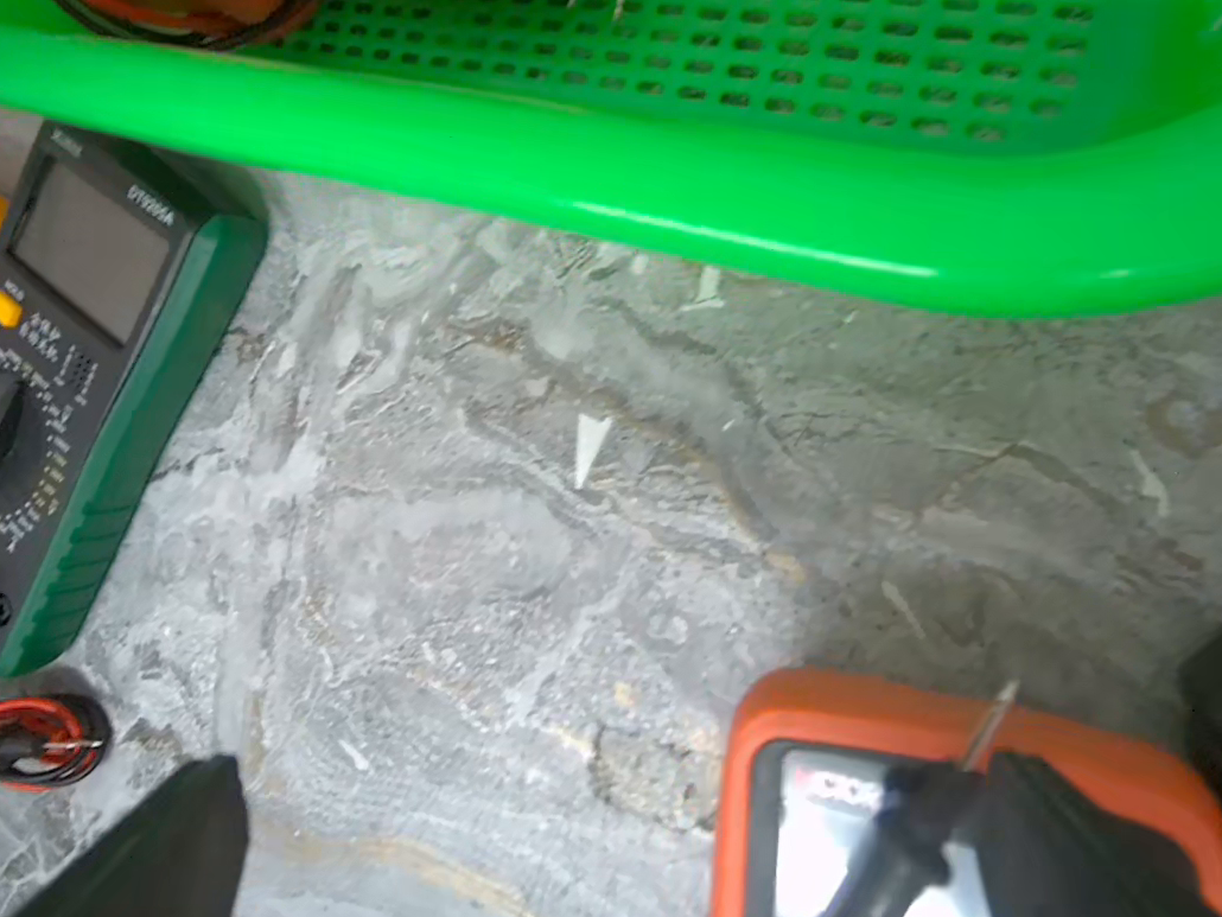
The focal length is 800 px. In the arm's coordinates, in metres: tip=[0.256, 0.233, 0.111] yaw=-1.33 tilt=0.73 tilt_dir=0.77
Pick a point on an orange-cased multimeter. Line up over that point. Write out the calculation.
Orange-cased multimeter: at (768, 723)
Spot straight below the gripper: (759, 687)
Error right in the picture ≈ 0.003 m
Error up in the picture ≈ -0.005 m
Picture right, in the arm's axes = (cos(yaw), sin(yaw)) = (cos(-1.33), sin(-1.33)) = (0.238, -0.971)
Picture up, in the arm's axes = (-sin(yaw), cos(yaw)) = (0.971, 0.238)
Move = error right · picture right + error up · picture up = 0.003 · (0.238, -0.971) + (-0.005) · (0.971, 0.238) = (-0.004, -0.004) m
Goal = tip + move = (0.256, 0.233) + (-0.004, -0.004) = (0.252, 0.229) m
Distance to move = √((-0.004)² + (-0.004)²) = 0.006 m
Lined up to begin with (within 0.02 m)? 0.006 < 0.02, so yes
